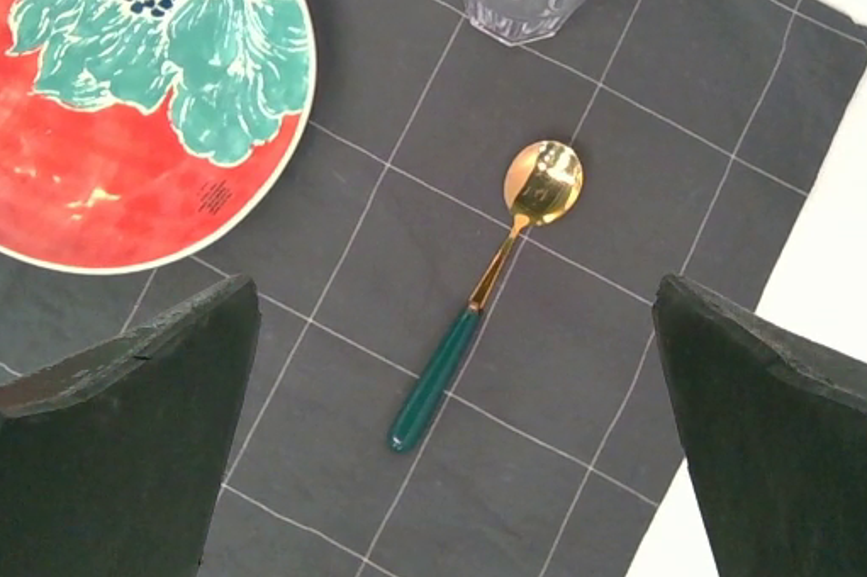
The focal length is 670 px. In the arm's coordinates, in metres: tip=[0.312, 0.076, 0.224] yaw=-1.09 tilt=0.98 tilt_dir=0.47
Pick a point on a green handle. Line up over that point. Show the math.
Green handle: at (418, 409)
Where the gripper would land: (451, 279)
Error right in the image ≈ -0.018 m
Error up in the image ≈ -0.069 m
Image right, in the arm's axes = (cos(yaw), sin(yaw)) = (cos(-1.09), sin(-1.09)) = (0.462, -0.887)
Image up, in the arm's axes = (-sin(yaw), cos(yaw)) = (0.887, 0.462)
Move = error right · image right + error up · image up = -0.018 · (0.462, -0.887) + (-0.069) · (0.887, 0.462) = (-0.070, -0.016) m
Goal = tip + move = (0.312, 0.076) + (-0.070, -0.016) = (0.242, 0.060) m
Distance to move = √((-0.070)² + (-0.016)²) = 0.072 m
Lined up before the move (within 0.02 m)? 0.072 ≥ 0.02, so no
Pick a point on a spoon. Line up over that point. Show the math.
Spoon: at (543, 184)
Where the gripper would land: (451, 279)
Error right in the image ≈ 0.048 m
Error up in the image ≈ 0.051 m
Image right, in the arm's axes = (cos(yaw), sin(yaw)) = (cos(-1.09), sin(-1.09)) = (0.462, -0.887)
Image up, in the arm's axes = (-sin(yaw), cos(yaw)) = (0.887, 0.462)
Move = error right · image right + error up · image up = 0.048 · (0.462, -0.887) + 0.051 · (0.887, 0.462) = (0.067, -0.019) m
Goal = tip + move = (0.312, 0.076) + (0.067, -0.019) = (0.379, 0.057) m
Distance to move = √(0.067² + (-0.019)²) = 0.070 m
Lined up before the move (within 0.02 m)? 0.070 ≥ 0.02, so no
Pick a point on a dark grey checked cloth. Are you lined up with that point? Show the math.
Dark grey checked cloth: at (701, 82)
Where the gripper would land: (451, 279)
Error right in the image ≈ 0.143 m
Error up in the image ≈ 0.112 m
Image right, in the arm's axes = (cos(yaw), sin(yaw)) = (cos(-1.09), sin(-1.09)) = (0.462, -0.887)
Image up, in the arm's axes = (-sin(yaw), cos(yaw)) = (0.887, 0.462)
Move = error right · image right + error up · image up = 0.143 · (0.462, -0.887) + 0.112 · (0.887, 0.462) = (0.165, -0.075) m
Goal = tip + move = (0.312, 0.076) + (0.165, -0.075) = (0.477, 0.001) m
Distance to move = √(0.165² + (-0.075)²) = 0.181 m
Lined up (within 0.02 m)? 0.181 ≥ 0.02, so no
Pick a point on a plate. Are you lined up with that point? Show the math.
Plate: at (116, 39)
Where the gripper would land: (451, 279)
Error right in the image ≈ -0.185 m
Error up in the image ≈ 0.130 m
Image right, in the arm's axes = (cos(yaw), sin(yaw)) = (cos(-1.09), sin(-1.09)) = (0.462, -0.887)
Image up, in the arm's axes = (-sin(yaw), cos(yaw)) = (0.887, 0.462)
Move = error right · image right + error up · image up = -0.185 · (0.462, -0.887) + 0.130 · (0.887, 0.462) = (0.030, 0.224) m
Goal = tip + move = (0.312, 0.076) + (0.030, 0.224) = (0.342, 0.300) m
Distance to move = √(0.030² + 0.224²) = 0.226 m
Lined up (within 0.02 m)? 0.226 ≥ 0.02, so no
